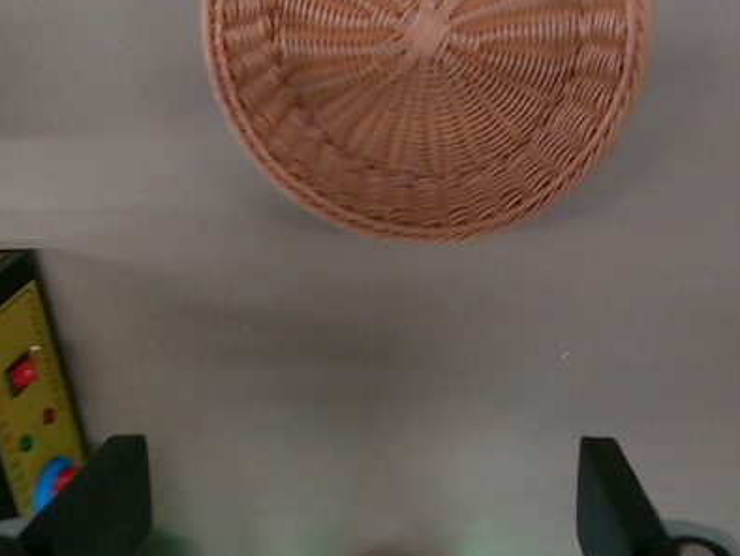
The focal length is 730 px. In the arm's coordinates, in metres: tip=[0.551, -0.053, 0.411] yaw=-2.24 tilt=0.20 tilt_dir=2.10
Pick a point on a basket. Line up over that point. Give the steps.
Basket: pixel (429, 6)
Where the gripper would land: (442, 99)
Gap right in the image ≈ -0.009 m
Gap up in the image ≈ 0.067 m
Image right, in the arm's axes = (cos(yaw), sin(yaw)) = (cos(-2.24), sin(-2.24)) = (-0.620, -0.784)
Image up, in the arm's axes = (-sin(yaw), cos(yaw)) = (0.784, -0.620)
Move = gap right * image right + gap up * image up = -0.009 * (-0.620, -0.784) + 0.067 * (0.784, -0.620) = (0.058, -0.034) m
New position = tip + move = (0.551, -0.053) + (0.058, -0.034) = (0.609, -0.087) m
Distance to move = sqrt(0.058^2 + (-0.034)^2) = 0.067 m
Already lined up (within 0.02 m)? 0.067 >= 0.02, so no
